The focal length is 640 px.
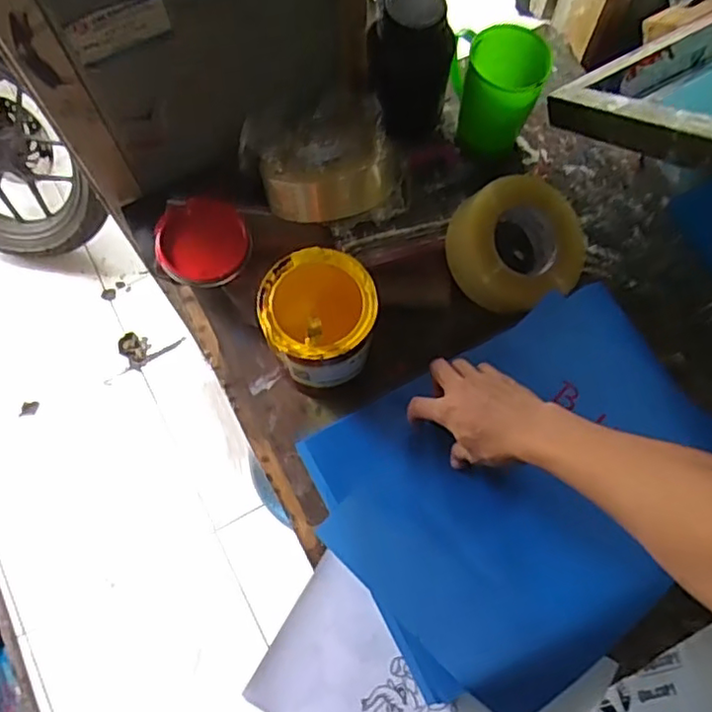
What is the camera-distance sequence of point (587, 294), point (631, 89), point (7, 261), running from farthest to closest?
point (7, 261), point (631, 89), point (587, 294)

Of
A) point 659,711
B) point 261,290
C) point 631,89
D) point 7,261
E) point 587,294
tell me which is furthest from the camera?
point 7,261

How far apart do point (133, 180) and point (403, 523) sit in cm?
49.4

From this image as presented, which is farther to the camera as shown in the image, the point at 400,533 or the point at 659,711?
the point at 659,711

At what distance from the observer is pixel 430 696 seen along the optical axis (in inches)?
22.74

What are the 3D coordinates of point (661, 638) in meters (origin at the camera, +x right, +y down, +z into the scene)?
(0.290, 0.269, 0.606)

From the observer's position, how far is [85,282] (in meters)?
1.493

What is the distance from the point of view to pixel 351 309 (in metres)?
0.601

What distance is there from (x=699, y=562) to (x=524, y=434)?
0.570 ft

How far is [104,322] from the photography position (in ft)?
4.745

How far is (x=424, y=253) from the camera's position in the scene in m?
0.712

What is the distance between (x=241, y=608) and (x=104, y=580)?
0.276 metres

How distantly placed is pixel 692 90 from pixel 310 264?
0.487 metres

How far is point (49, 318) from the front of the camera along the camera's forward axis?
146.5cm

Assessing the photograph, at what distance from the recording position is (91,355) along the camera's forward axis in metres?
1.417

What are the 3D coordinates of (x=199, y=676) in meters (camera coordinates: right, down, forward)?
(-0.295, 0.607, 1.205)

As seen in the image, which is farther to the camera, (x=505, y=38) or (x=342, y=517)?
(x=505, y=38)

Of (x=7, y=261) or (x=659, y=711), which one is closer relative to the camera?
(x=659, y=711)

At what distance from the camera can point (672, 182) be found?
2.559 ft

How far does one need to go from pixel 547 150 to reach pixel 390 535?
515 millimetres

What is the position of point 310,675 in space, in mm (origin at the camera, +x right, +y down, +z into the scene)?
(-44, 310, 617)

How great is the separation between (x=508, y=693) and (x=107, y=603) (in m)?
0.907

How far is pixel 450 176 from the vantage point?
768 mm
